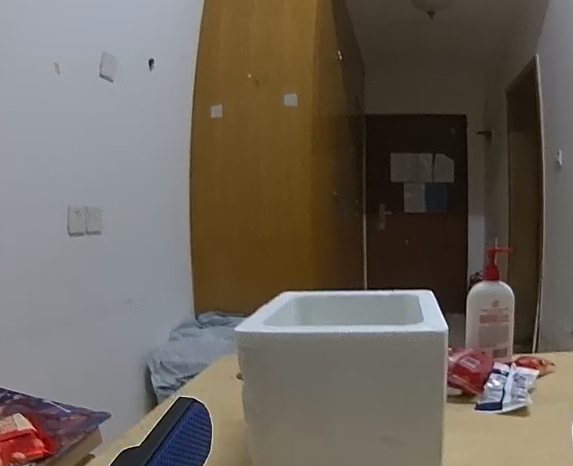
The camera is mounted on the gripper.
What's the distance to pixel column 256, row 13 from the camera position in m? Tell me briefly. Approximately 1.9 meters.
Depth check: which is nearer the camera, pixel column 225, row 213 or pixel column 468, row 5? Tell me briefly. Going with pixel column 225, row 213.
What distance is pixel column 196, row 300 from the camera at in m? Tell me briefly. Maybe 2.1 meters.
What distance is pixel column 103, row 65 from the camera at in m? Tell me briefly. The depth is 1.4 meters.
